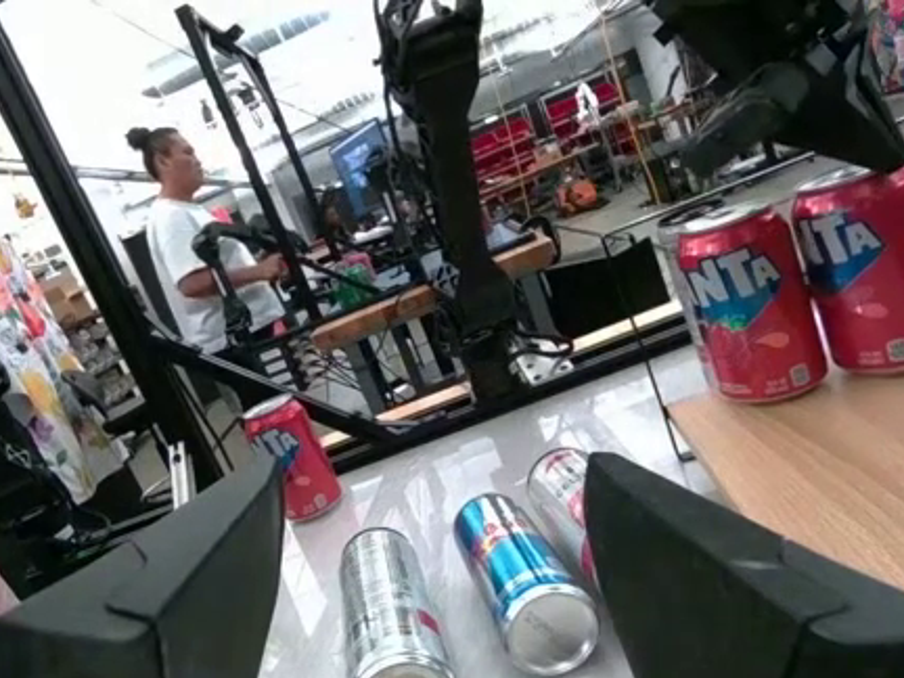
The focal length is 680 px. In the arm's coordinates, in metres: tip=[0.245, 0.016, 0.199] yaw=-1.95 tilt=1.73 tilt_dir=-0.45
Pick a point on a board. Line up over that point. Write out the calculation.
Board: at (879, 450)
Where the gripper would land: below the picture
Error right in the picture ≈ 0.207 m
Error up in the picture ≈ 0.230 m
Picture right, in the arm's axes = (cos(yaw), sin(yaw)) = (cos(-1.95), sin(-1.95)) = (-0.370, -0.929)
Picture up, in the arm's axes = (-sin(yaw), cos(yaw)) = (0.929, -0.370)
Move = error right × picture right + error up × picture up = 0.207 × (-0.370, -0.929) + 0.230 × (0.929, -0.370) = (0.137, -0.277) m
New position = tip + move = (0.245, 0.016) + (0.137, -0.277) = (0.382, -0.261) m
Length of the move = √(0.137² + (-0.277)²) = 0.309 m
Lined up before the move (within 0.02 m)? 0.309 ≥ 0.02, so no
